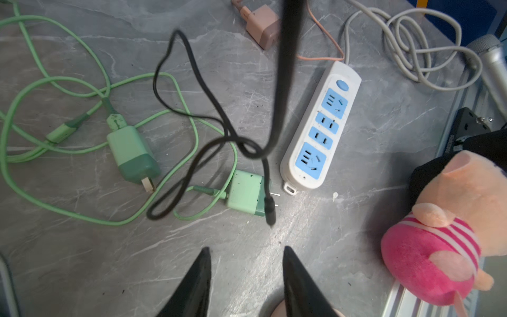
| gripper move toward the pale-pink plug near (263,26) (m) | right by 0.022, up by 0.127, forward by 0.243 |
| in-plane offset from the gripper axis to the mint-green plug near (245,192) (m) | left by 0.003, down by 0.034 |
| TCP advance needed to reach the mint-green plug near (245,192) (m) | 0.094 |
